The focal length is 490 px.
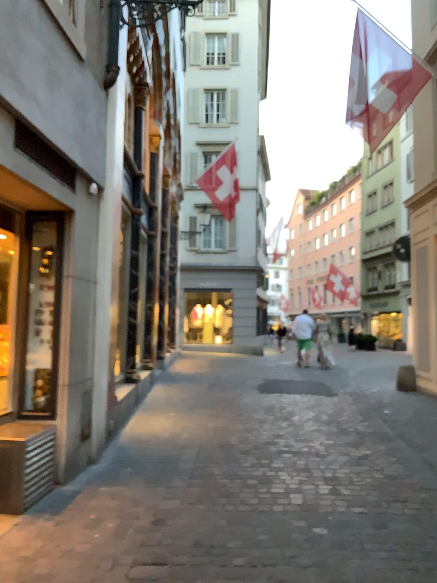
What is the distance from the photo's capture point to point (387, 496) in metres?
3.64

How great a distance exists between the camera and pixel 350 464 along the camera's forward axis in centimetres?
438

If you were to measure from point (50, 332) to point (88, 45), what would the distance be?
2.46 m

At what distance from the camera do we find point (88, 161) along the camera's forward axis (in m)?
4.33

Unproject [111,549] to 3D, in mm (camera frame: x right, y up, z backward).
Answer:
(-609, -1513, -2822)

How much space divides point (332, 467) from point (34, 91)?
377 cm

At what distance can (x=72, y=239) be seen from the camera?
13.9ft

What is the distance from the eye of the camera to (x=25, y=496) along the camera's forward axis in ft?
11.0

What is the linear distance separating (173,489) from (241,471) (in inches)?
27.6

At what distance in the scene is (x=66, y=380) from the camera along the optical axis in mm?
4062

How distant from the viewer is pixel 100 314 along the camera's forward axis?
4.47 m

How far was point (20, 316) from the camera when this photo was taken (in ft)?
13.1

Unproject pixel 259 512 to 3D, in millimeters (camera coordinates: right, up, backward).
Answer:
(284, -1538, -3330)

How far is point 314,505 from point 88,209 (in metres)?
2.99

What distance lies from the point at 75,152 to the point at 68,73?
0.59 meters

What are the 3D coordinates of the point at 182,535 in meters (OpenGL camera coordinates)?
(-0.22, -1.52, -2.99)

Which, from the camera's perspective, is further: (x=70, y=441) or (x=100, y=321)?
(x=100, y=321)

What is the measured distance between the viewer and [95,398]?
177 inches

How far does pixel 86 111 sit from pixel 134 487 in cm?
315
